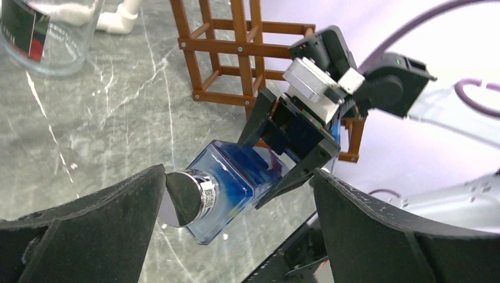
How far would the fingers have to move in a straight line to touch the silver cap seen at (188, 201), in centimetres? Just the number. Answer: 3.4
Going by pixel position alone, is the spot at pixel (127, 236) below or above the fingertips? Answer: below
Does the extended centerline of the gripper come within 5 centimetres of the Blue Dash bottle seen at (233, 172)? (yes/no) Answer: yes
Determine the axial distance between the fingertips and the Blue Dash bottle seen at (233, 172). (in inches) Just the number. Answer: 0.7
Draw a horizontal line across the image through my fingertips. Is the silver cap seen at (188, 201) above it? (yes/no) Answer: no
